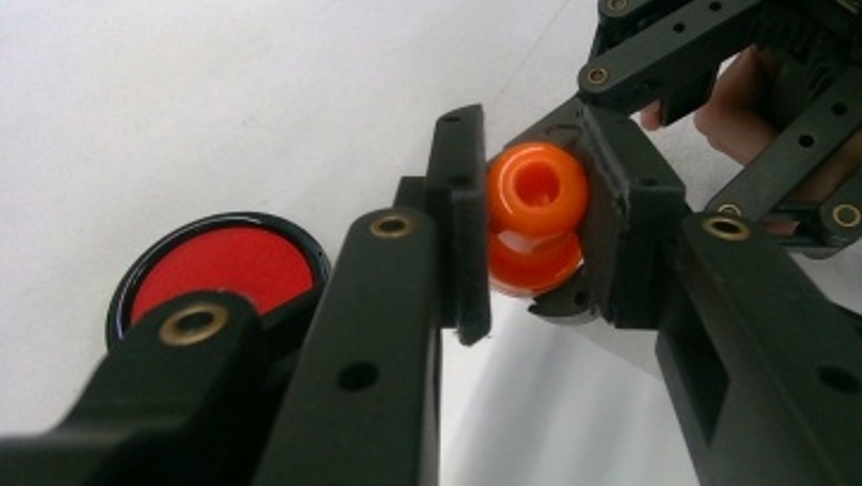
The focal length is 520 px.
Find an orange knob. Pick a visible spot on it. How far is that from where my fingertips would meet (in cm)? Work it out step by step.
Where the fingertips would meet: at (518, 177), depth: about 10.8 cm
Orange knob: at (539, 194), depth: about 10.5 cm
Forward = object depth - fingertip depth = 10.5 - 10.8 = -0.3 cm
Right of the fingertips: about 0.4 cm
Down from the fingertips: about 0.3 cm
Total distance = sqrt(forward^2 + right^2 + down^2) = sqrt((-0.3)^2 + 0.4^2 + 0.3^2) = 0.6 cm
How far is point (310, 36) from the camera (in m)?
0.265
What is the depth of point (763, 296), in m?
0.061
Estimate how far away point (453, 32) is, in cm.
28.5
